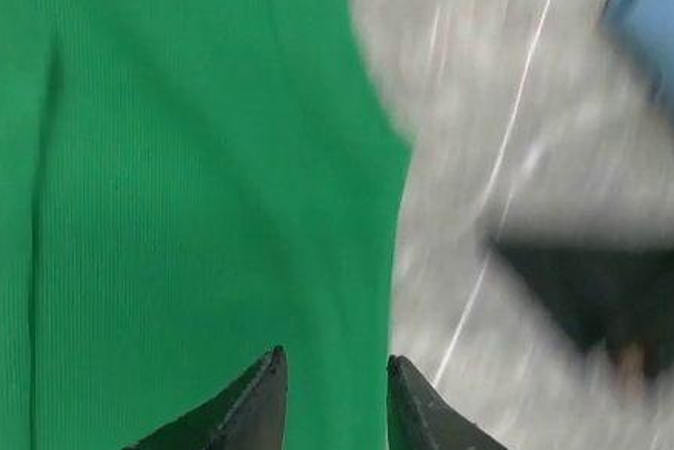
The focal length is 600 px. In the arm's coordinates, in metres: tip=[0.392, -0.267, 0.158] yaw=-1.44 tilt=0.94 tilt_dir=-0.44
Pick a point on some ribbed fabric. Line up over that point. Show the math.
Ribbed fabric: pixel (137, 159)
Where the gripper would land: (156, 300)
Error right in the picture ≈ -0.006 m
Error up in the picture ≈ 0.059 m
Picture right, in the arm's axes = (cos(yaw), sin(yaw)) = (cos(-1.44), sin(-1.44)) = (0.130, -0.991)
Picture up, in the arm's axes = (-sin(yaw), cos(yaw)) = (0.991, 0.130)
Move = error right × picture right + error up × picture up = -0.006 × (0.130, -0.991) + 0.059 × (0.991, 0.130) = (0.058, 0.014) m
New position = tip + move = (0.392, -0.267) + (0.058, 0.014) = (0.450, -0.253) m
Distance to move = √(0.058² + 0.014²) = 0.060 m
Already lined up (within 0.02 m)? 0.060 ≥ 0.02, so no
